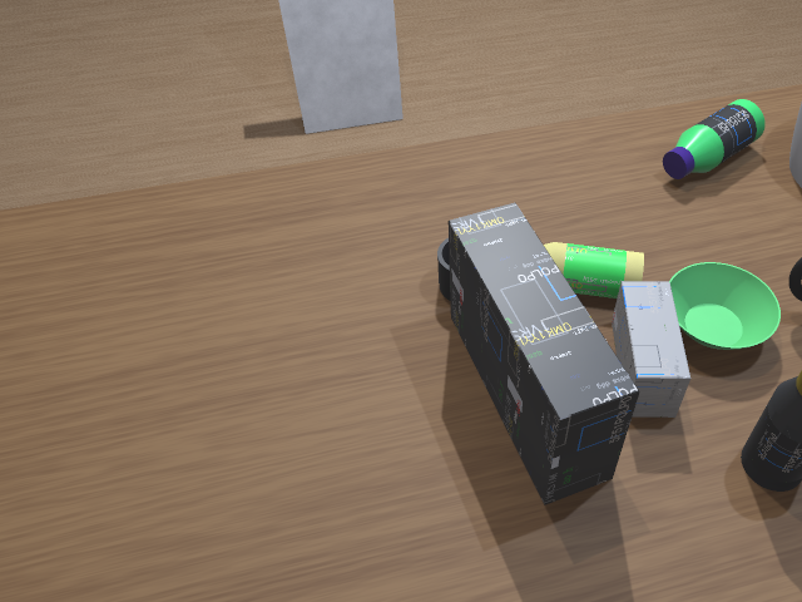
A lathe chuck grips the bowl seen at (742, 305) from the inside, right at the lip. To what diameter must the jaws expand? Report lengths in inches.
about 3.6 inches
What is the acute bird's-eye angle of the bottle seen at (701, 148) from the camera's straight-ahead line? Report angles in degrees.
about 58 deg
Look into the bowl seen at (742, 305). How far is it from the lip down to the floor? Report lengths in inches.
about 1.1 inches
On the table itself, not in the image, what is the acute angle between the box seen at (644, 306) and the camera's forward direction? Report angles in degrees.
about 9 deg
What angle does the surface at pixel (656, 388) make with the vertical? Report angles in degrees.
about 0 deg
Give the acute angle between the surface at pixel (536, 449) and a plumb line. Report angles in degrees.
about 0 deg
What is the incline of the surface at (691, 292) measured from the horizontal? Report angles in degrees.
about 51 deg
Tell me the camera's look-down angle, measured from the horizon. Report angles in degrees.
about 49 deg
